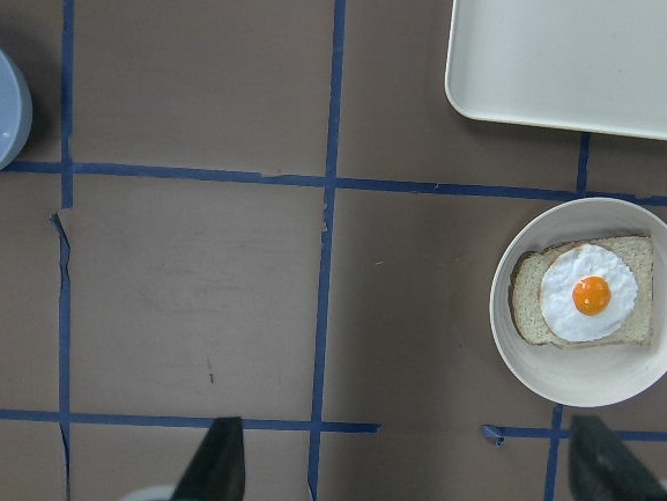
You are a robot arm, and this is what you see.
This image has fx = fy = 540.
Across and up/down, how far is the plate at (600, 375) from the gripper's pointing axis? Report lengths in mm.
right: 221 millimetres, down: 118 millimetres
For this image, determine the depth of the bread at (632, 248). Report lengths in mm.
504 millimetres
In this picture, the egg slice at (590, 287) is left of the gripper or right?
right
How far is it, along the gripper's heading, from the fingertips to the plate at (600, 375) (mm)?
357 millimetres
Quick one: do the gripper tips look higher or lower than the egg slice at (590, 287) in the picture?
lower
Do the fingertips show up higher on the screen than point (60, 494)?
yes
